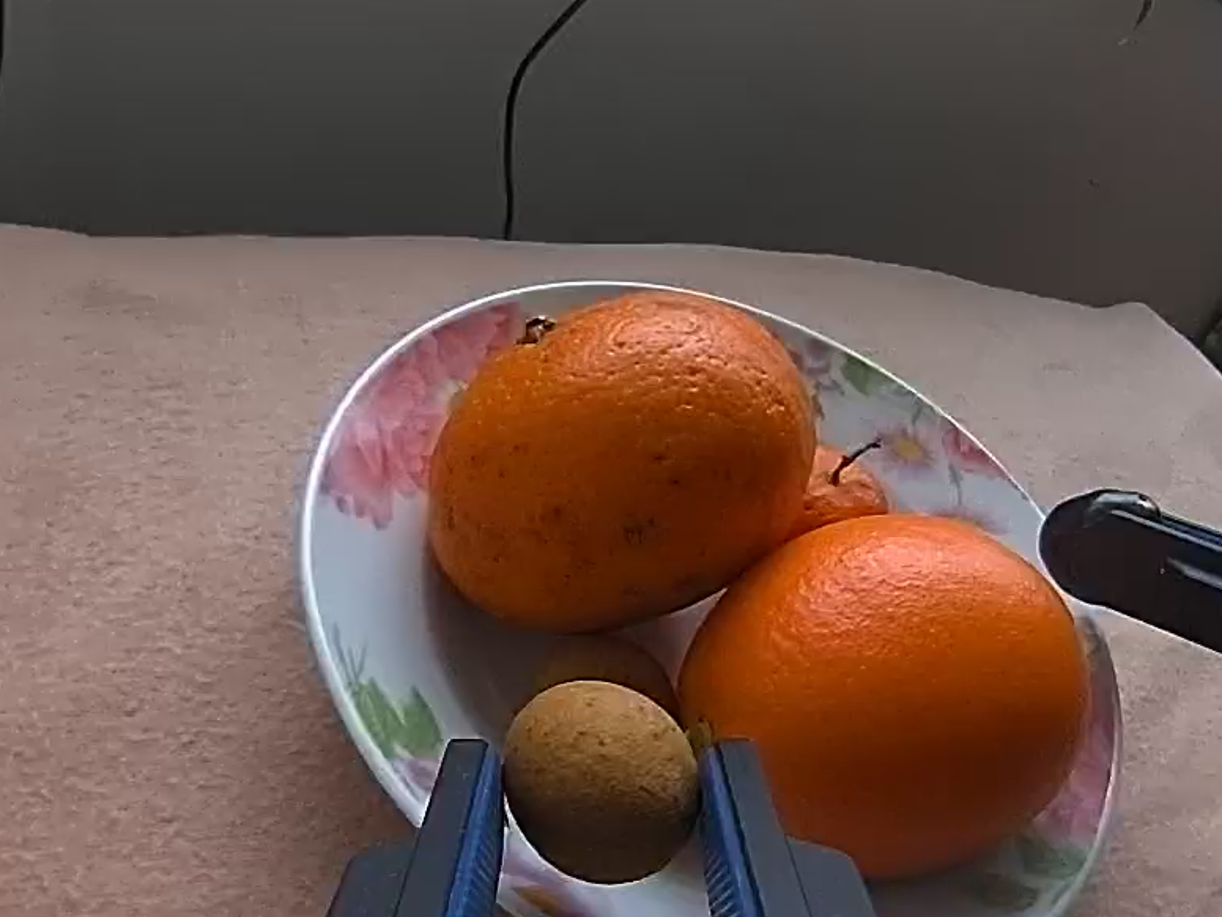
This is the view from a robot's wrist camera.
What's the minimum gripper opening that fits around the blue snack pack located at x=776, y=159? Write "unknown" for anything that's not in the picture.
unknown
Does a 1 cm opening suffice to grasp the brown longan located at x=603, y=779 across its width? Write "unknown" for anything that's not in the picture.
no
